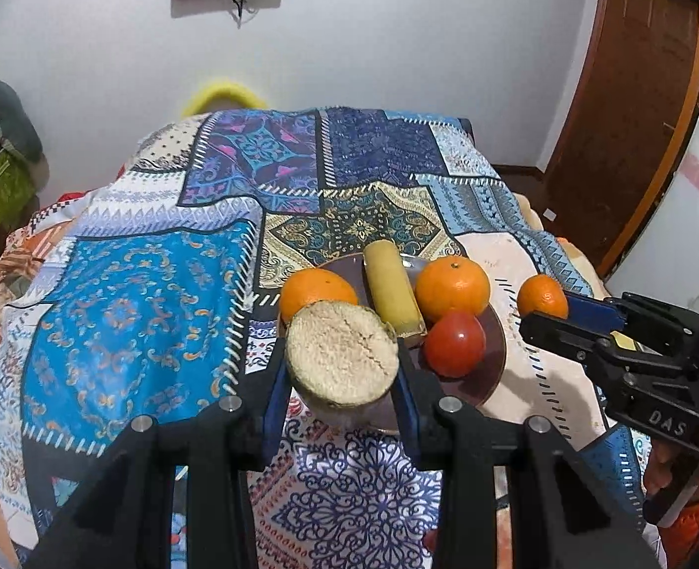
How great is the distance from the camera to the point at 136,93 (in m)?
0.782

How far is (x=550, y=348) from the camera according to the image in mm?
127

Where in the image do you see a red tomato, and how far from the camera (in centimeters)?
(454,349), 20.5 centimeters

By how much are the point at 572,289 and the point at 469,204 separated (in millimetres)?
206

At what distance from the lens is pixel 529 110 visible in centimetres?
143.3

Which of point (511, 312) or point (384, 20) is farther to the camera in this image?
point (384, 20)

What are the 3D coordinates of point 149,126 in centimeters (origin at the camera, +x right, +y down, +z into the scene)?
(-80.6, -62.5, 91.2)

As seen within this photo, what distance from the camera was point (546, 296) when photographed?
13.6 cm

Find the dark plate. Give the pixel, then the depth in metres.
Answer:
(487, 370), 0.221 metres

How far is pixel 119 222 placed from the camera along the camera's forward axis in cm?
29.7

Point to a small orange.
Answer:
[542,296]

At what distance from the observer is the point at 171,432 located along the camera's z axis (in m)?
0.067

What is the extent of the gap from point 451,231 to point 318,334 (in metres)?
0.324

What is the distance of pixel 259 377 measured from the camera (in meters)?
0.093

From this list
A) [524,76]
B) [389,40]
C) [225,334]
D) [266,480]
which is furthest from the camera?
[524,76]

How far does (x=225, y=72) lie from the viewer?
88.2 cm

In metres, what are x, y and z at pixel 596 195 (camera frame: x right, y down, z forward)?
(1.544, -0.522, 1.373)

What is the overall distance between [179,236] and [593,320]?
0.374m

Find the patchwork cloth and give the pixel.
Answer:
[142,306]

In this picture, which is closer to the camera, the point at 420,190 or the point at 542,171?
the point at 420,190

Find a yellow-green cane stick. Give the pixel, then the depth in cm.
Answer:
[392, 288], 25.3 cm

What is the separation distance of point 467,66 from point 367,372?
1614mm
